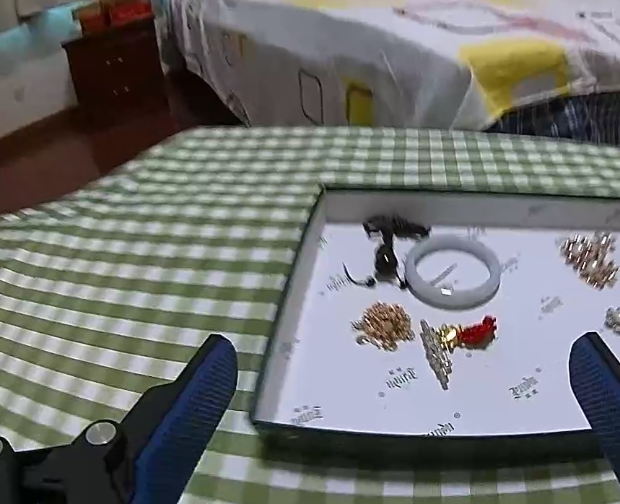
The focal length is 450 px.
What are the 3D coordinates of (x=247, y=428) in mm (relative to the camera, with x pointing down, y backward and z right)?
(100, -239, -39)

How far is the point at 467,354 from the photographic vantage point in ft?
0.836

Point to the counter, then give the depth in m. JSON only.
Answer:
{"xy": [117, 260], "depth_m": 0.368}

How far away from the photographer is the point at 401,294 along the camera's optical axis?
11.86 inches

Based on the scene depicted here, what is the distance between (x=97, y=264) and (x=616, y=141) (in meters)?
0.949

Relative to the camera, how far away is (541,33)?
60.6cm

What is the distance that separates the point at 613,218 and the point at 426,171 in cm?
20.2

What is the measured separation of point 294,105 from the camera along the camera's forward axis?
0.958m

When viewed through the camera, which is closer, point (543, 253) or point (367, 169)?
point (543, 253)

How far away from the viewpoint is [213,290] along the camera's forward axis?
1.077 ft

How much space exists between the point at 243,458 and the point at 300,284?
0.407ft

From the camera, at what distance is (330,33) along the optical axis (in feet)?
2.430

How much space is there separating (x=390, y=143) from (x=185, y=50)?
160.7 cm

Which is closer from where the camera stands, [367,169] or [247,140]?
[367,169]

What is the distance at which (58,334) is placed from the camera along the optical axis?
30.7 cm

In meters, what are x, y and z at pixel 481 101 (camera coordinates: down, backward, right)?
(-0.188, -0.500, 0.209)

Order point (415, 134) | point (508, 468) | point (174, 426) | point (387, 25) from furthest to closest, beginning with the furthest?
point (387, 25)
point (415, 134)
point (508, 468)
point (174, 426)

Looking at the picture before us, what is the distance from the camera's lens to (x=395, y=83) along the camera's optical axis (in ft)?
2.027
